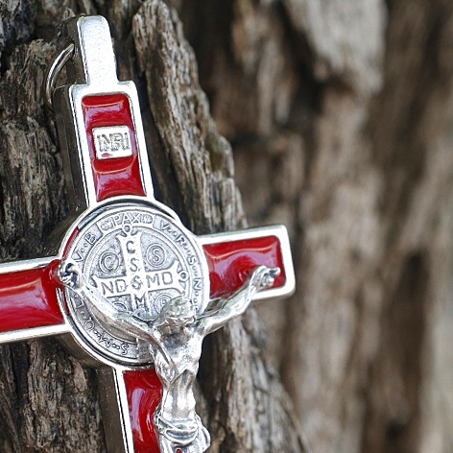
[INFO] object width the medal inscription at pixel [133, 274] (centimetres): 2
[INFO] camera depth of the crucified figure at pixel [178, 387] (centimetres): 17
